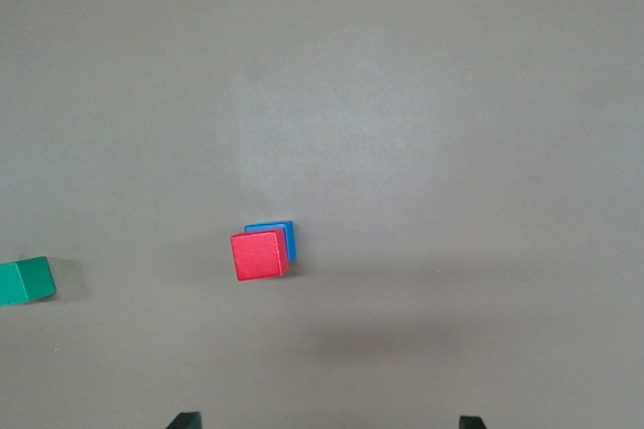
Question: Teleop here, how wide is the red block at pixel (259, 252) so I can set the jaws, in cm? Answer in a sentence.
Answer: A gripper closing on the red block at pixel (259, 252) needs an opening of about 5.3 cm.

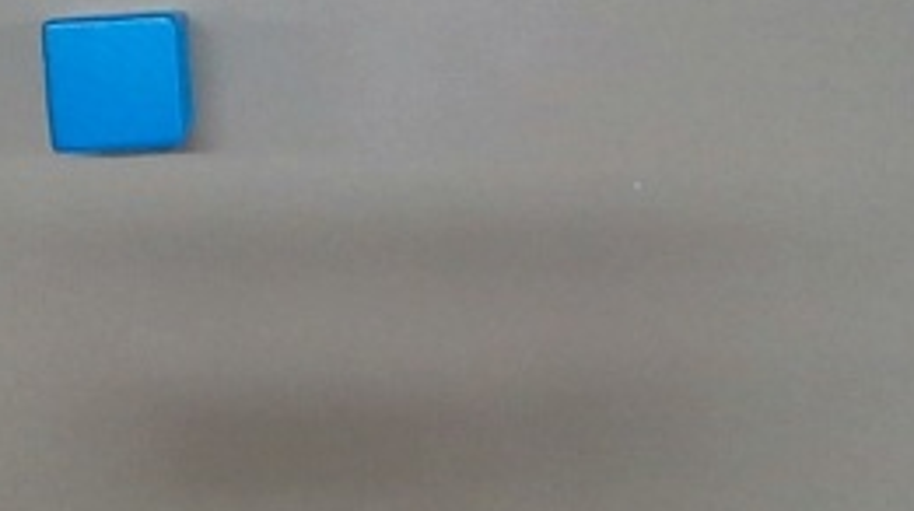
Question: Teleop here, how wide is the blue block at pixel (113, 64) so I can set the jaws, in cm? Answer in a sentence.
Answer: A gripper closing on the blue block at pixel (113, 64) needs an opening of about 5.3 cm.

